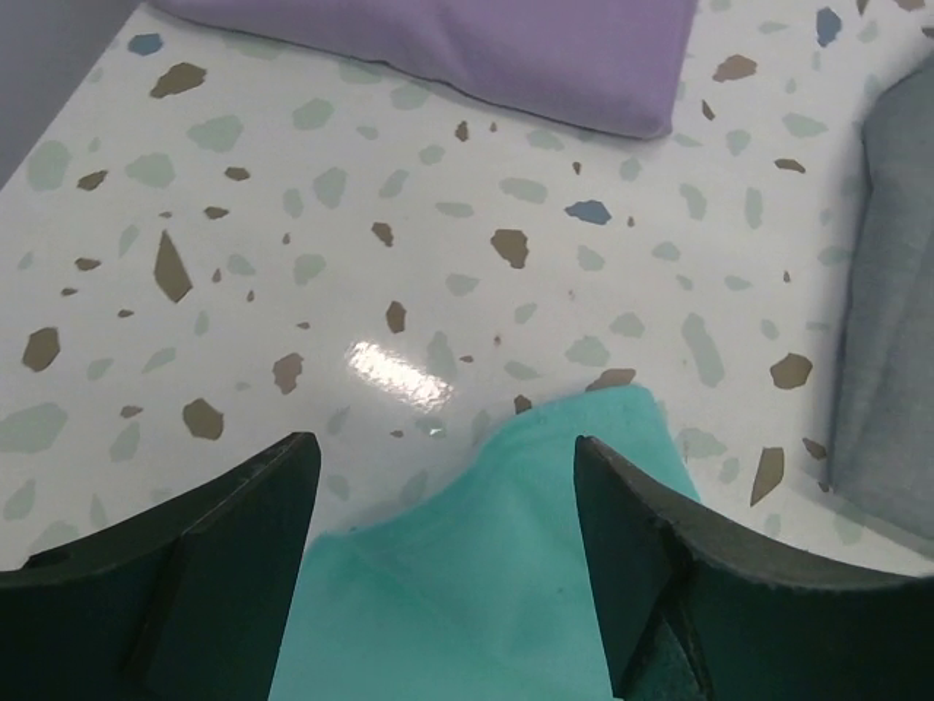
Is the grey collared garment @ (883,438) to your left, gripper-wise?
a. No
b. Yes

a. No

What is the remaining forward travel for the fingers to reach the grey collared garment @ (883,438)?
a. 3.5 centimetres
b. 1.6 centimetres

a. 3.5 centimetres

